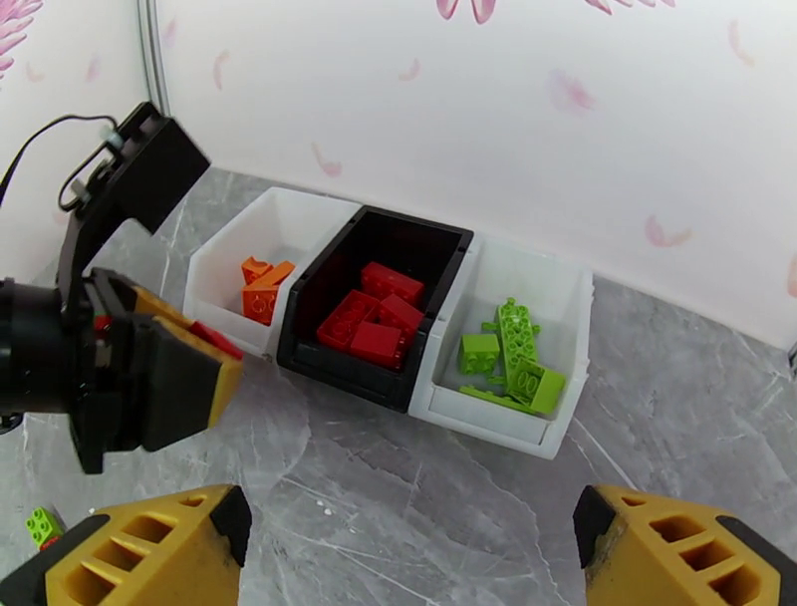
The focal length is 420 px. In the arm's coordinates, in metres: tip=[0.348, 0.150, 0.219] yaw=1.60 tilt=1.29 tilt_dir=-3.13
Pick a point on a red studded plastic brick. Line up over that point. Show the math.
Red studded plastic brick: at (383, 282)
Spot straight below the gripper: (398, 599)
Error right in the picture ≈ -0.019 m
Error up in the picture ≈ 0.283 m
Picture right, in the arm's axes = (cos(yaw), sin(yaw)) = (cos(1.60), sin(1.60)) = (-0.029, 1.000)
Picture up, in the arm's axes = (-sin(yaw), cos(yaw)) = (-1.000, -0.029)
Move = error right * picture right + error up * picture up = -0.019 * (-0.029, 1.000) + 0.283 * (-1.000, -0.029) = (-0.282, -0.027) m
New position = tip + move = (0.348, 0.150) + (-0.282, -0.027) = (0.066, 0.123) m
Length of the move = sqrt((-0.282)^2 + (-0.027)^2) = 0.283 m
Lined up before moving (within 0.02 m)? 0.283 >= 0.02, so no
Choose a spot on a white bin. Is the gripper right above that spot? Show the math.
White bin: at (499, 270)
Spot straight below the gripper: (398, 599)
Error right in the picture ≈ 0.095 m
Error up in the picture ≈ 0.289 m
Picture right, in the arm's axes = (cos(yaw), sin(yaw)) = (cos(1.60), sin(1.60)) = (-0.029, 1.000)
Picture up, in the arm's axes = (-sin(yaw), cos(yaw)) = (-1.000, -0.029)
Move = error right * picture right + error up * picture up = 0.095 * (-0.029, 1.000) + 0.289 * (-1.000, -0.029) = (-0.292, 0.087) m
New position = tip + move = (0.348, 0.150) + (-0.292, 0.087) = (0.056, 0.237) m
Length of the move = sqrt((-0.292)^2 + 0.087^2) = 0.305 m
Lined up (within 0.02 m)? 0.305 >= 0.02, so no
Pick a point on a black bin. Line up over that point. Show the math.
Black bin: at (421, 249)
Spot straight below the gripper: (398, 599)
Error right in the picture ≈ 0.019 m
Error up in the picture ≈ 0.318 m
Picture right, in the arm's axes = (cos(yaw), sin(yaw)) = (cos(1.60), sin(1.60)) = (-0.029, 1.000)
Picture up, in the arm's axes = (-sin(yaw), cos(yaw)) = (-1.000, -0.029)
Move = error right * picture right + error up * picture up = 0.019 * (-0.029, 1.000) + 0.318 * (-1.000, -0.029) = (-0.319, 0.010) m
New position = tip + move = (0.348, 0.150) + (-0.319, 0.010) = (0.029, 0.160) m
Length of the move = sqrt((-0.319)^2 + 0.010^2) = 0.319 m
Lined up before moving (within 0.02 m)? 0.319 >= 0.02, so no
